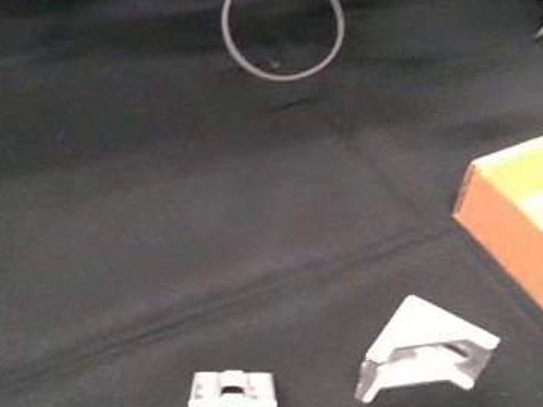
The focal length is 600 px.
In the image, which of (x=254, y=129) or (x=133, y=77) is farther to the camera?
(x=133, y=77)

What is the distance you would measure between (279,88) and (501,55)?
0.585 ft

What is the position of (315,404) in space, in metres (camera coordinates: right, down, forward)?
(0.019, 0.088, 0.261)

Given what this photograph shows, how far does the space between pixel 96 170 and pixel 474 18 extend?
1.108 ft

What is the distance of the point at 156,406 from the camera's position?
0.834 ft

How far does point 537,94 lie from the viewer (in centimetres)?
43.7

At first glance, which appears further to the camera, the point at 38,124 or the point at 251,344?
the point at 38,124

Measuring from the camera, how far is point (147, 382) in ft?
0.86

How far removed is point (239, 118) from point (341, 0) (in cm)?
18.4

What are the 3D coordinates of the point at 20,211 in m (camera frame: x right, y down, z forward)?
(-0.143, 0.004, 0.328)

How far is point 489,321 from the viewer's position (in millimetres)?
298

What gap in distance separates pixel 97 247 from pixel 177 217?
48mm

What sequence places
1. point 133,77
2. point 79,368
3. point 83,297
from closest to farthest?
1. point 79,368
2. point 83,297
3. point 133,77

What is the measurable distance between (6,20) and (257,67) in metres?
0.21

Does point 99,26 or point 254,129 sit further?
point 99,26

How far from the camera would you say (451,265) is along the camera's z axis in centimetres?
32.1

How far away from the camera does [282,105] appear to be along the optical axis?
1.343 ft

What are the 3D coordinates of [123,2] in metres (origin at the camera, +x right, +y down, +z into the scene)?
(-0.124, -0.168, 0.492)

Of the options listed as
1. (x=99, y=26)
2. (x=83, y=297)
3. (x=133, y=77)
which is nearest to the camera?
(x=83, y=297)

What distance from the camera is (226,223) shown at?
33.2 centimetres

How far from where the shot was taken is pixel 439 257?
12.78 inches

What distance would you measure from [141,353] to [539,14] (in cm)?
43.7

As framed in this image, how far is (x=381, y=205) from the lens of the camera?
349 millimetres
